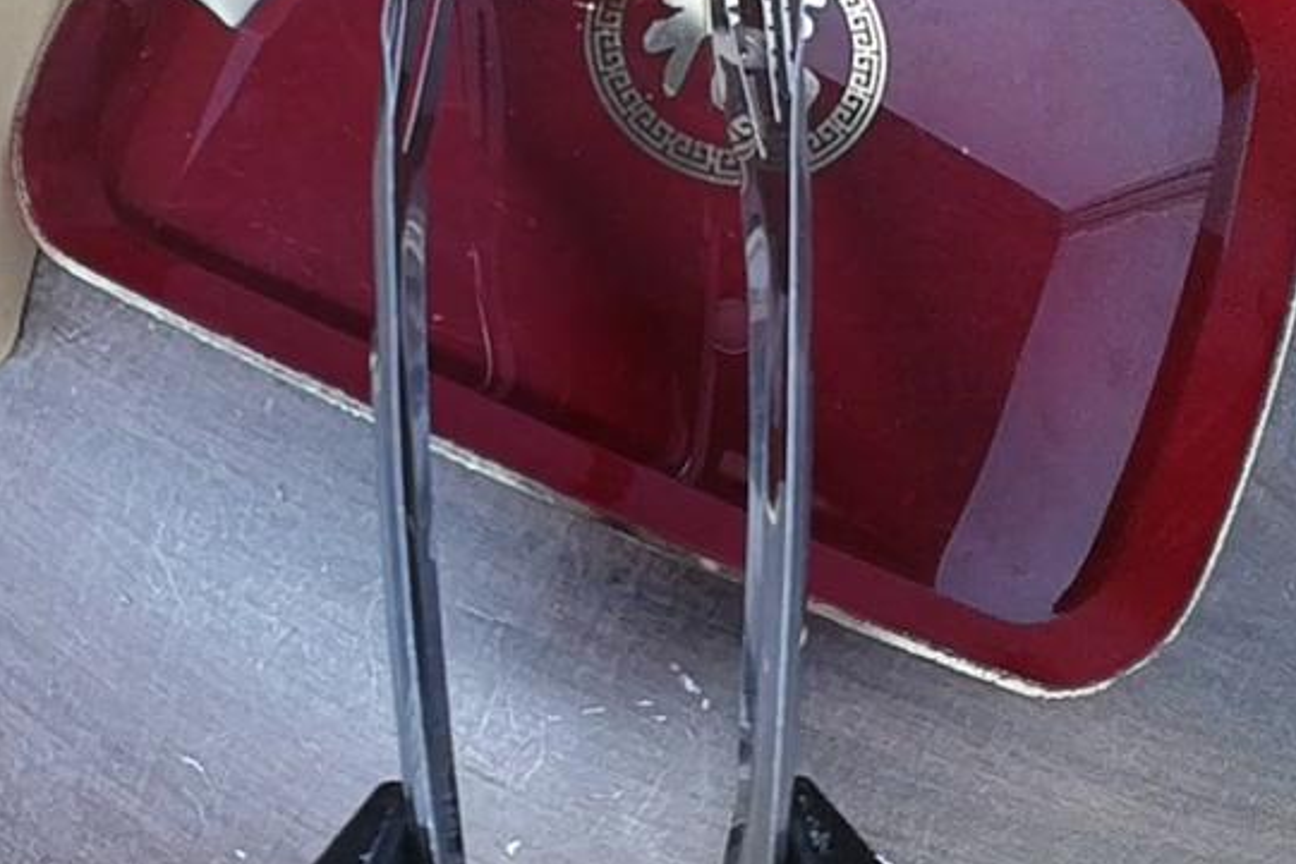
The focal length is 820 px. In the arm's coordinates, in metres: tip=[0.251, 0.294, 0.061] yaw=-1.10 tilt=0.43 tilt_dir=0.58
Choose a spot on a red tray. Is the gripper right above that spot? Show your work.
Red tray: pixel (1146, 295)
Spot straight below the gripper: (609, 686)
Gap right in the image ~ 0.108 m
Gap up in the image ~ 0.069 m
Image right, in the arm's axes = (cos(yaw), sin(yaw)) = (cos(-1.10), sin(-1.10)) = (0.454, -0.891)
Image up, in the arm's axes = (-sin(yaw), cos(yaw)) = (0.891, 0.454)
Move = gap right * image right + gap up * image up = 0.108 * (0.454, -0.891) + 0.069 * (0.891, 0.454) = (0.111, -0.065) m
Target = tip + move = (0.251, 0.294) + (0.111, -0.065) = (0.362, 0.229) m
Distance to move = sqrt(0.111**2 + (-0.065)**2) = 0.129 m
Lined up (within 0.02 m)? 0.129 >= 0.02, so no
